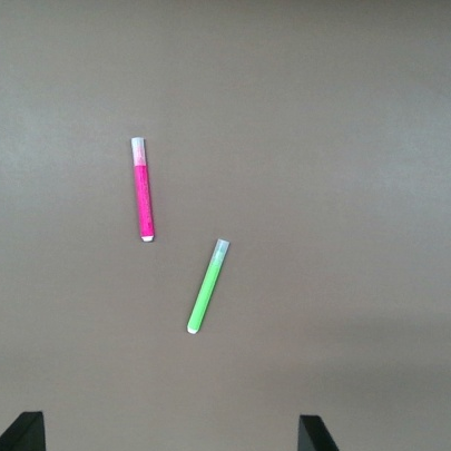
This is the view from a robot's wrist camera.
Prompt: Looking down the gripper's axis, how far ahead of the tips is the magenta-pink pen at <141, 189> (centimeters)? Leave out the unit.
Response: 41.0

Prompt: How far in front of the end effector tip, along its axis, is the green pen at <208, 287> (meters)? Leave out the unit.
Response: 0.412

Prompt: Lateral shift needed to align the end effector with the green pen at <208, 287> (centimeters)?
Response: 2.1 to the right

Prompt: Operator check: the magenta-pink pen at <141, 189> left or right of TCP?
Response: left

